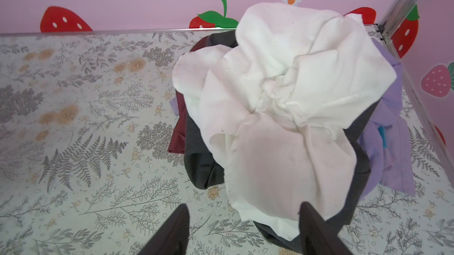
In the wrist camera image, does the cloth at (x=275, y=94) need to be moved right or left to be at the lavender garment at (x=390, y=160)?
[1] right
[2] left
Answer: [1]
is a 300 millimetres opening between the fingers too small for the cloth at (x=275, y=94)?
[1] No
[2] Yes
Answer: [1]
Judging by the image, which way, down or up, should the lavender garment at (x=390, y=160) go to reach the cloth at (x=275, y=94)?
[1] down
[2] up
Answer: [2]
